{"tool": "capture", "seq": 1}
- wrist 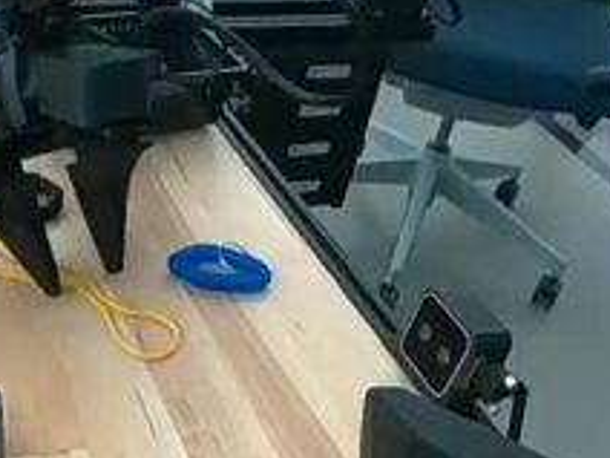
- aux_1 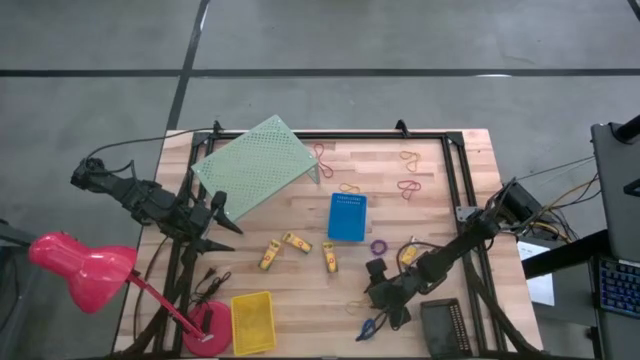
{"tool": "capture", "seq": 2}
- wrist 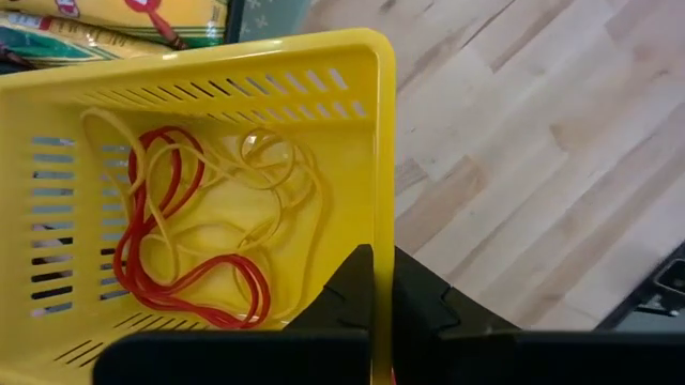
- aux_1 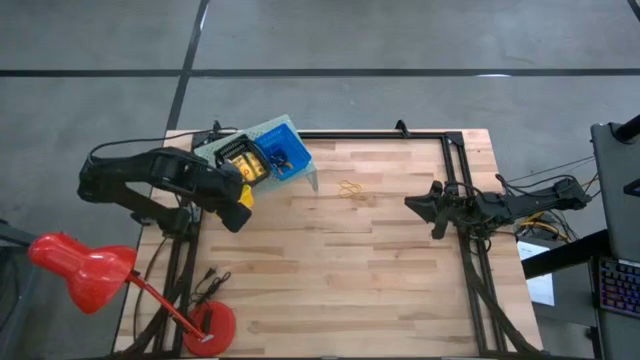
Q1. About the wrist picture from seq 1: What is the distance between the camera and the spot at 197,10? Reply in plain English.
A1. It's 75.8 centimetres away.

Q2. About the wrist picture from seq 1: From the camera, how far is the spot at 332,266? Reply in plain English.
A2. About 59.8 centimetres from the camera.

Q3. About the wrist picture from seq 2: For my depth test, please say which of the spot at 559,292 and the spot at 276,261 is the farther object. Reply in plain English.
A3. The spot at 559,292.

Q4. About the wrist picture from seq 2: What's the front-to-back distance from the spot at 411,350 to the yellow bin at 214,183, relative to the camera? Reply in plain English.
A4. 9.1 centimetres behind.

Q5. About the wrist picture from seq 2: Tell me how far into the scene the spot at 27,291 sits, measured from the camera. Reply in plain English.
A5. The depth is 14.0 centimetres.

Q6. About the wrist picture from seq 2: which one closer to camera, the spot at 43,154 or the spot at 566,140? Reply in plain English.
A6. It looks like the spot at 43,154 is nearer.

